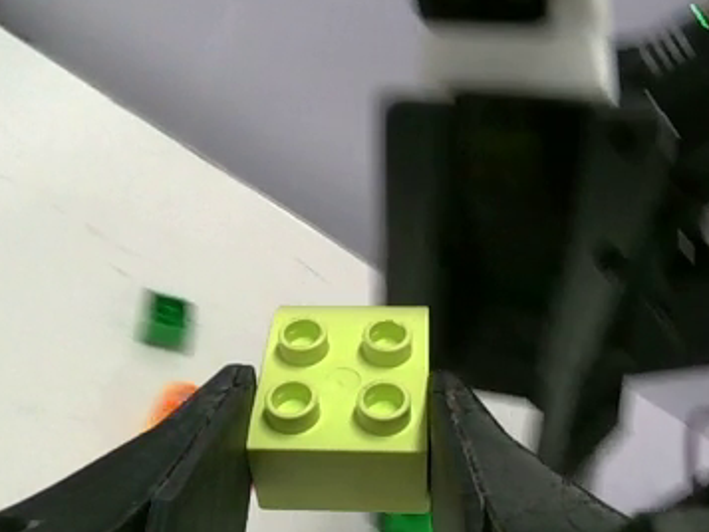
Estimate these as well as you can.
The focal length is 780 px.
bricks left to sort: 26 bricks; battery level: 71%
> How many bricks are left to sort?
26 bricks
> Estimate depth: pixel (646, 354). Measure in cm. Round it.
About 33 centimetres
> Can you tell if pixel (602, 92) is more than 9.5 centimetres away from the camera? (Y/N)
Y
> Can you tell how far the lime brick near (342, 433) is from the camera in cm? Round it.
About 13 centimetres
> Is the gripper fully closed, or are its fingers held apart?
The fingers are held apart, partly open around an object.
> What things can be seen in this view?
There is a yellow-green toy brick in black gripper fingers, green pieces and a blurry orange object on a white surface, and dark robot-like equipment behind.
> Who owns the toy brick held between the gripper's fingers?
The photo can't tell us who owns the brick.
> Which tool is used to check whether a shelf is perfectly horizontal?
A spirit level
